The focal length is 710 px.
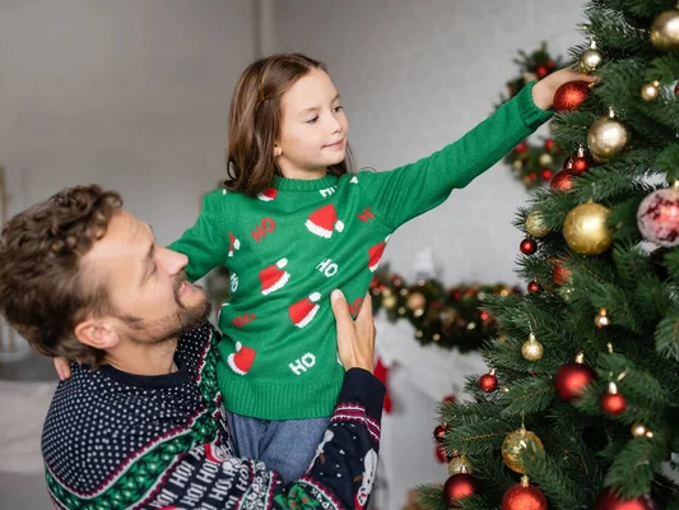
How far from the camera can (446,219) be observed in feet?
11.0

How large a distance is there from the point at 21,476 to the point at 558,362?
2.05 metres

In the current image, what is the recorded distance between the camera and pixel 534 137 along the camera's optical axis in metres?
2.69

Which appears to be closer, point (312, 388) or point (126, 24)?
point (312, 388)

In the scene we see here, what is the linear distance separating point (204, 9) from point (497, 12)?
280cm

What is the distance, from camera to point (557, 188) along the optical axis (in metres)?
1.06

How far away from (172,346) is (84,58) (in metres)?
3.90

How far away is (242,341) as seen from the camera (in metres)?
1.45

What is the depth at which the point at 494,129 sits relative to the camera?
1264mm

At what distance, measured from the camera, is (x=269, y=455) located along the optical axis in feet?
4.50

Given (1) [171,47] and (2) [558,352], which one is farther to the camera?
(1) [171,47]

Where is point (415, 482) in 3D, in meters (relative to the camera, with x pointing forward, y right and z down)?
(3.39, 0.37, 1.09)

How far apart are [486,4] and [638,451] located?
2.58 meters

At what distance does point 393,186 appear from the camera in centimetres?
144

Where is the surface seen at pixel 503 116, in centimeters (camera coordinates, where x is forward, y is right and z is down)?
(125, 29, -24)

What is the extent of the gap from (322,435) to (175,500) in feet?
1.11

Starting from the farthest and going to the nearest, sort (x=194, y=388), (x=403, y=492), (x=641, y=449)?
(x=403, y=492) > (x=194, y=388) > (x=641, y=449)

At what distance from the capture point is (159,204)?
499 centimetres

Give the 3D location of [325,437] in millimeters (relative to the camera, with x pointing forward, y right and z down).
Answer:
(1267, -25, 326)

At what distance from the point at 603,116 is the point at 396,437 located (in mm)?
2589

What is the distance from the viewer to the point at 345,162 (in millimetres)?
1608

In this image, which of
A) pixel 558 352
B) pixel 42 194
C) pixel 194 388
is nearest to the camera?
pixel 558 352

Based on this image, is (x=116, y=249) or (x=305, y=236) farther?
(x=305, y=236)
